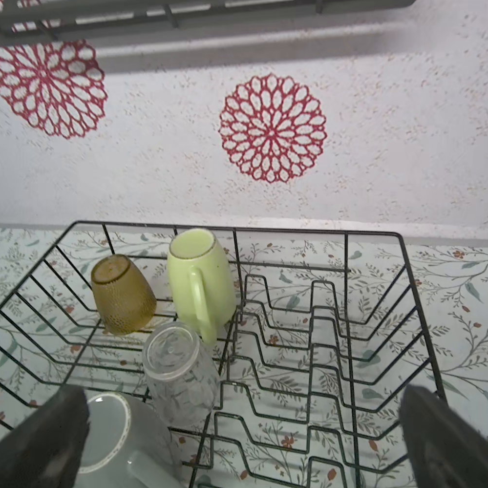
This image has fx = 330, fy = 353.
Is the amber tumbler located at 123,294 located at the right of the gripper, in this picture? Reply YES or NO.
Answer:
NO
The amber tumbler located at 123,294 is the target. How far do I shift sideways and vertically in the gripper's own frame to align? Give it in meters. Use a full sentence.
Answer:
Aligning the claw with the amber tumbler located at 123,294 in gripper coordinates takes 0.156 meters left and 0.175 meters down.
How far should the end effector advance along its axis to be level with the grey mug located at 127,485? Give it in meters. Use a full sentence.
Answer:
The grey mug located at 127,485 lies ahead of the gripper tips, along the gripper axis, by 0.071 meters.
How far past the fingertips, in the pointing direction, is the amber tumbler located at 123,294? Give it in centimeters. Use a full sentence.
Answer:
The axial distance from the jaws to the amber tumbler located at 123,294 is 26.8 centimeters.
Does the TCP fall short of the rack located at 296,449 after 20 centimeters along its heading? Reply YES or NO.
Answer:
NO
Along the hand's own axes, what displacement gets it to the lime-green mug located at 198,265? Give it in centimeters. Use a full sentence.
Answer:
Measured from the fingertips in the end effector's frame, the lime-green mug located at 198,265 lies 5.6 centimeters left, 12.3 centimeters down and 25.1 centimeters forward.
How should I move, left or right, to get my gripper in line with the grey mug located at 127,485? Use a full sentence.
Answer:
Relative to the gripper, the grey mug located at 127,485 is on the left.
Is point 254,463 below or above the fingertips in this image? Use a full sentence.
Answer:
In the image, point 254,463 is below the fingertips.
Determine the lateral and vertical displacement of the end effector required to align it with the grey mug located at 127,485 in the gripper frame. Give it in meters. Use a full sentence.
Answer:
To center the grey mug located at 127,485 on the tool axis, the gripper moves 0.088 meters left and 0.182 meters down.
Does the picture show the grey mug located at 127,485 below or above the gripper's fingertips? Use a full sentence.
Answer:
In the picture, the grey mug located at 127,485 is below the gripper's fingertips.
